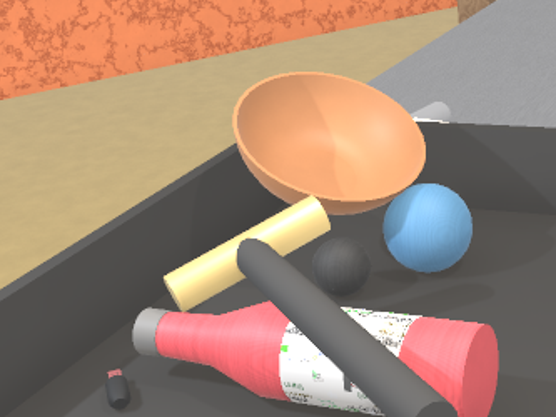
the bowl near (x=328, y=140) depth ... 93.7 cm
the ball near (x=428, y=227) depth estimate ... 83.9 cm
deeper of the spot at pixel (x=301, y=207) and the hammer near (x=318, y=319) ... the spot at pixel (x=301, y=207)
more distant: the spot at pixel (x=239, y=376) or the spot at pixel (x=15, y=272) ... the spot at pixel (x=15, y=272)
proximity winner the spot at pixel (x=361, y=92) vs the bottle near (x=308, y=376) ... the bottle near (x=308, y=376)
estimated 3D distance, the bottle near (x=308, y=376) to the ball near (x=428, y=227) ... 19.2 cm
the spot at pixel (x=141, y=369) camera distance ... 79.9 cm
measured depth of the spot at pixel (x=114, y=246) ... 84.7 cm
